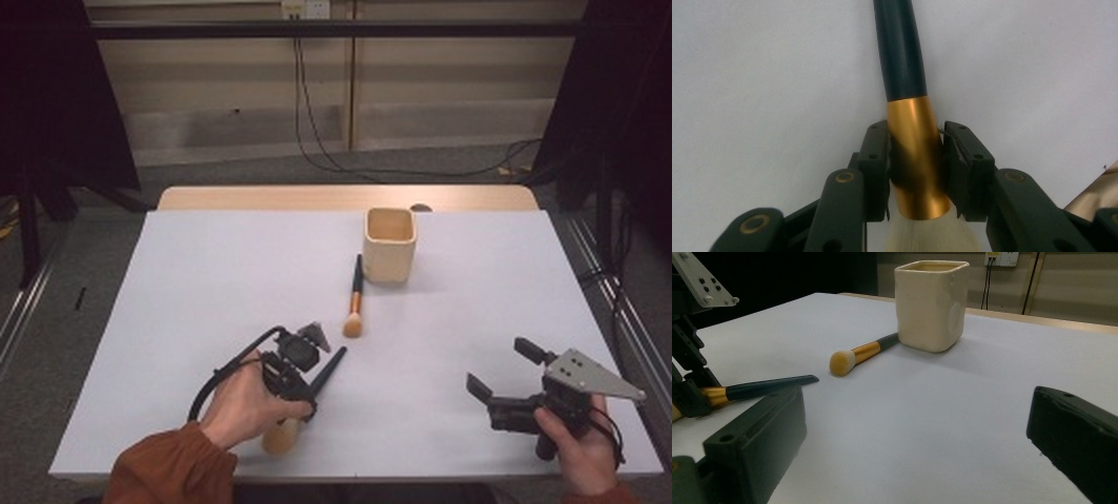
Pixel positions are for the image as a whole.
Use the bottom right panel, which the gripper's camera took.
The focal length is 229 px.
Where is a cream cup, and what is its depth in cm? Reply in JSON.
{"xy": [929, 304], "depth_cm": 28.0}
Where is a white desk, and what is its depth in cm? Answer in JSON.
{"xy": [909, 425], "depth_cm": 21.3}
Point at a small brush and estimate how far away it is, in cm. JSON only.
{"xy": [862, 352], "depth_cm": 31.0}
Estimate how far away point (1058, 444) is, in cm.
7.7
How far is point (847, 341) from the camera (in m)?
0.377
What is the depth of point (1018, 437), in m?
0.192
